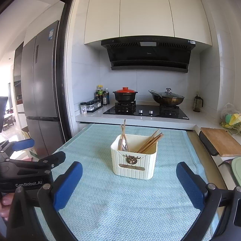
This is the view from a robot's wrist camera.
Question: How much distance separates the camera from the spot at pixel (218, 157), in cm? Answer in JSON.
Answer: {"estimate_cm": 34.5}

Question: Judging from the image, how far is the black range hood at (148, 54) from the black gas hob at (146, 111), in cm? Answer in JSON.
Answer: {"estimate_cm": 60.3}

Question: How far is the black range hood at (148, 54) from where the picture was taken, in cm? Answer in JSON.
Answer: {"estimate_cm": 99.8}

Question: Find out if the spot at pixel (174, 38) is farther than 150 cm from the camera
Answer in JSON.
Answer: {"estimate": false}

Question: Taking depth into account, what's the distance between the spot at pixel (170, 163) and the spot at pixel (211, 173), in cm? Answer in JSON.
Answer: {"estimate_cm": 21.0}

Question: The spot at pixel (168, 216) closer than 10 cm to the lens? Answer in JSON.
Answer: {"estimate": false}

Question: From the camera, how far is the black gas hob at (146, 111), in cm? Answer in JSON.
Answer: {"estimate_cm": 102.3}

